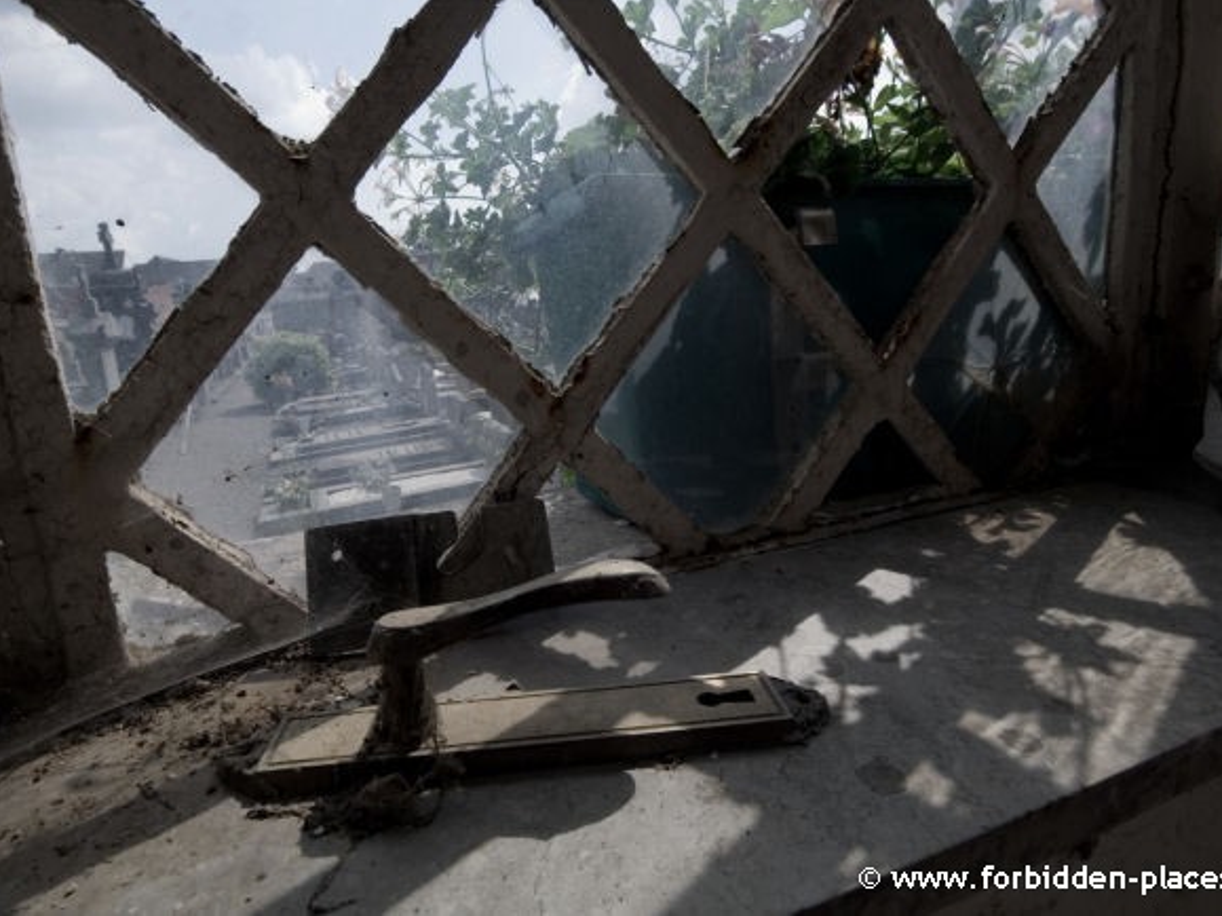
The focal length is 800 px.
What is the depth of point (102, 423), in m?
0.358
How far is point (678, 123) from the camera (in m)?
0.440
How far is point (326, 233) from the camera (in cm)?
37.8
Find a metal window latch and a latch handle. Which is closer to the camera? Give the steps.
Metal window latch: at (520, 712), depth ≈ 31.6 cm
Latch handle: at (465, 621), depth ≈ 28.0 cm
Comparison: 28.0 < 31.6
Closer: latch handle
